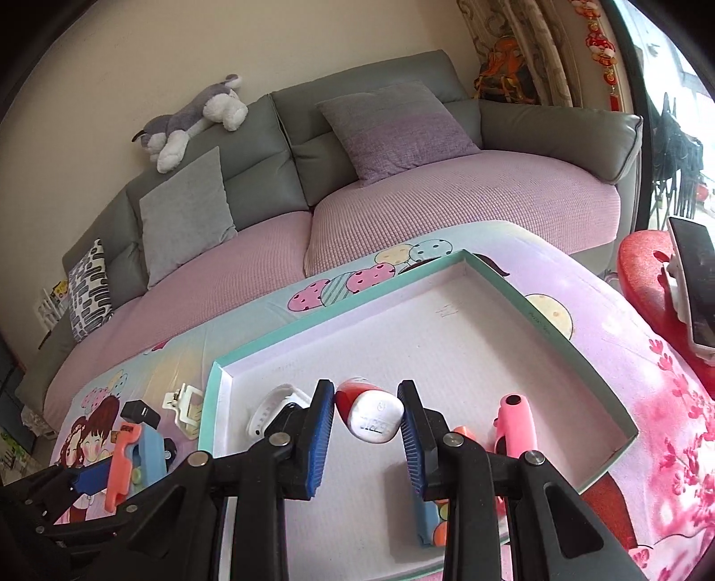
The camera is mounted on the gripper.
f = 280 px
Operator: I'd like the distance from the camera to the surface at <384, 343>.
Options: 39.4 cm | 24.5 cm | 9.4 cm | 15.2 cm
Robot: 24.5 cm
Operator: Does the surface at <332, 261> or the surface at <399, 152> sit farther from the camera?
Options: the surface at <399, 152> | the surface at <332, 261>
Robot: the surface at <399, 152>
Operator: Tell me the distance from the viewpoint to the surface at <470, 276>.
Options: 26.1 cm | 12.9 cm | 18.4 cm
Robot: 26.1 cm
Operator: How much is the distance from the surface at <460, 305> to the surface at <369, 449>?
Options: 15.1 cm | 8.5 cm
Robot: 15.1 cm
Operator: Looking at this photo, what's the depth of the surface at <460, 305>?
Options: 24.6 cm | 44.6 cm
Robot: 24.6 cm
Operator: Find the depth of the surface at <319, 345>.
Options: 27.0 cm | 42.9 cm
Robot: 27.0 cm
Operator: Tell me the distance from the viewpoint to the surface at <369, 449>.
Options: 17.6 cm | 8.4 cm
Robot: 17.6 cm
